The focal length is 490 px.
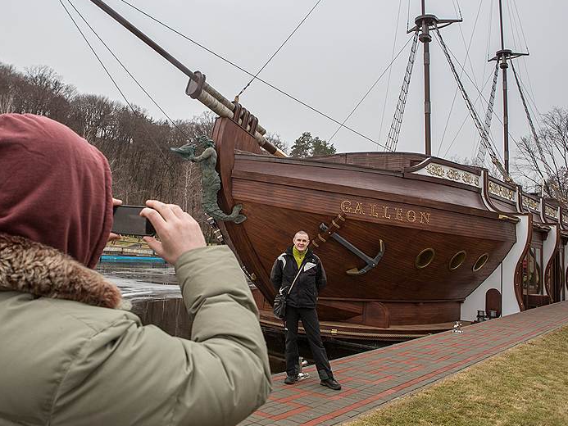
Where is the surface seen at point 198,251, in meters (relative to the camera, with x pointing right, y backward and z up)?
(-0.19, -1.05, -0.08)

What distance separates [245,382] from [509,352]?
22.0ft

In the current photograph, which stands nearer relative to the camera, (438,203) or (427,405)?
(427,405)

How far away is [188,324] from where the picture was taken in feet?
30.8

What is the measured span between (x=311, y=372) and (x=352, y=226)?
2.95m

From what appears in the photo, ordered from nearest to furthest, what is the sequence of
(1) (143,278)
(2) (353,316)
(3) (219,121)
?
(3) (219,121)
(2) (353,316)
(1) (143,278)

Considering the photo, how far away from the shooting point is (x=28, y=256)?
0.83m

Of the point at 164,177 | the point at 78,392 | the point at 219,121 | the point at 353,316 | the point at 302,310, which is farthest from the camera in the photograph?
the point at 164,177

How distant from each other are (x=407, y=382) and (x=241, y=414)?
4535mm

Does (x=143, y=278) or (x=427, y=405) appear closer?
(x=427, y=405)

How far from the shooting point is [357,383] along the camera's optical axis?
16.3 feet

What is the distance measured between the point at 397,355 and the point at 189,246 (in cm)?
580

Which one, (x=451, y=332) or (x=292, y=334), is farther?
(x=451, y=332)

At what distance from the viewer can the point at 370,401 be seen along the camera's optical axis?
437 centimetres

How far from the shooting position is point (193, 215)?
4052cm

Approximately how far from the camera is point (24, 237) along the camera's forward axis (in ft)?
2.90

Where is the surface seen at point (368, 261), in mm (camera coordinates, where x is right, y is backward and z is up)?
(1378, -8186, -802)

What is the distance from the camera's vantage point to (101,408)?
0.75 m

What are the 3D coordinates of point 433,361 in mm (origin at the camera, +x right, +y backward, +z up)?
(1801, -6055, -1796)

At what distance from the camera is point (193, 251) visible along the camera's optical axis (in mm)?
1052

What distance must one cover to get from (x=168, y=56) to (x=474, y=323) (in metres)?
7.98

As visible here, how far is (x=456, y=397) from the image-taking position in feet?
14.9

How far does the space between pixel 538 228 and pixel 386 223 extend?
796cm
